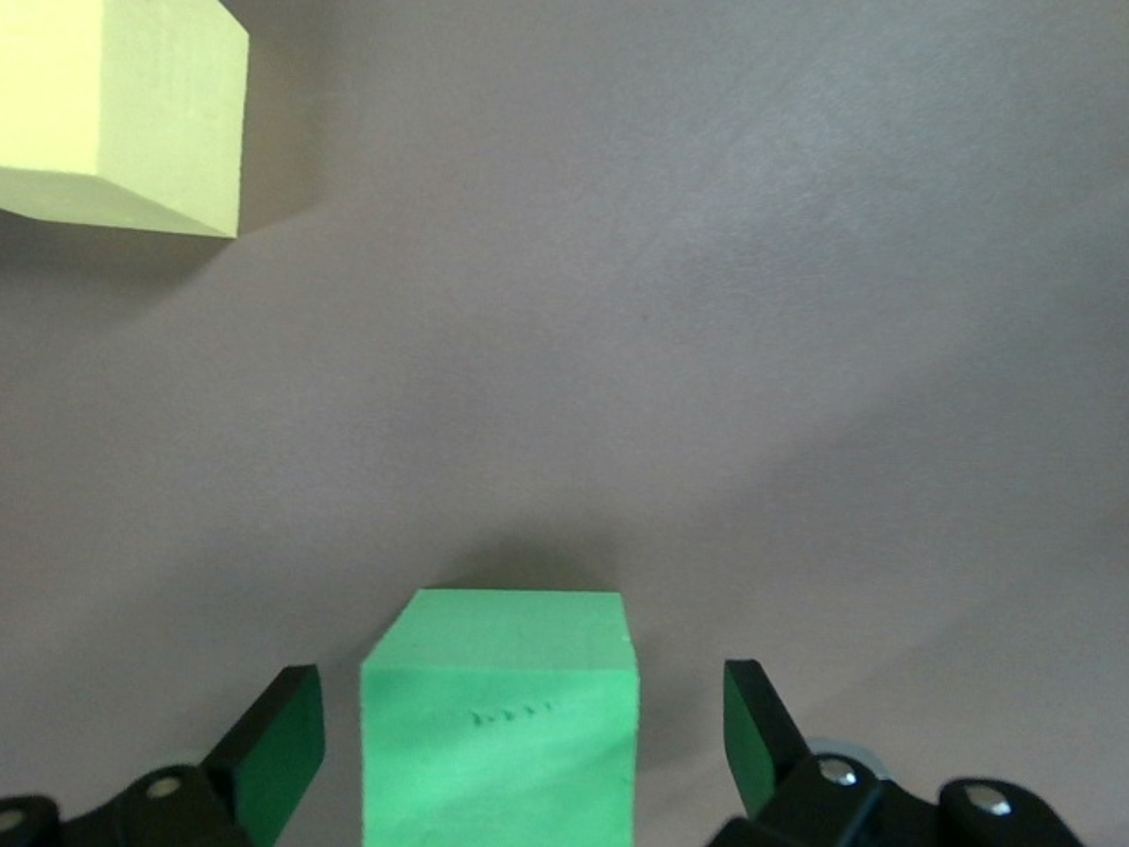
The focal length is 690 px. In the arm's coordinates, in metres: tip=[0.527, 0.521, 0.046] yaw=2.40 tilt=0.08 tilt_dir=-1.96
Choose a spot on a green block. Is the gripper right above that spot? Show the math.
Green block: at (500, 715)
Spot straight below the gripper: (523, 674)
Offset right in the image ≈ -0.004 m
Offset up in the image ≈ -0.003 m
Image right, in the arm's axes = (cos(yaw), sin(yaw)) = (cos(2.40), sin(2.40)) = (-0.737, 0.675)
Image up, in the arm's axes = (-sin(yaw), cos(yaw)) = (-0.675, -0.737)
Move = offset right * image right + offset up * image up = -0.004 * (-0.737, 0.675) + (-0.003) * (-0.675, -0.737) = (0.005, 0.000) m
Goal = tip + move = (0.527, 0.521) + (0.005, 0.000) = (0.532, 0.521) m
Length of the move = sqrt(0.005^2 + 0.000^2) = 0.005 m
Lined up (within 0.02 m)? 0.005 < 0.02, so yes
